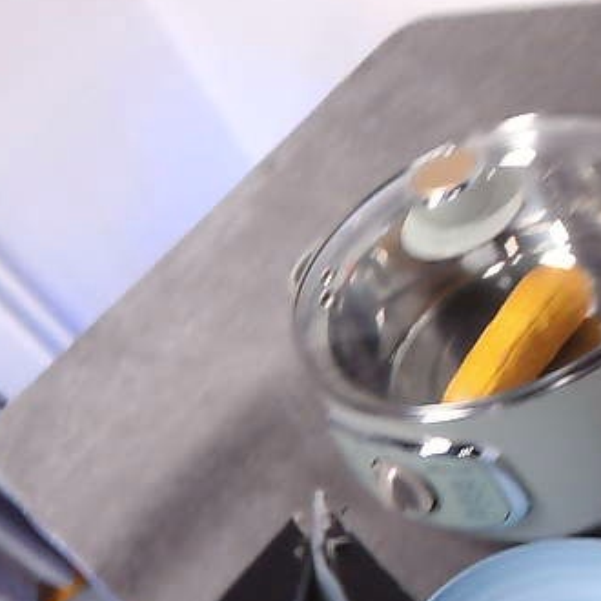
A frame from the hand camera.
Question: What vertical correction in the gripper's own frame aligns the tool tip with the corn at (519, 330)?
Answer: down: 77mm

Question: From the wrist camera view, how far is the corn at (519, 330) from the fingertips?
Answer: 377mm

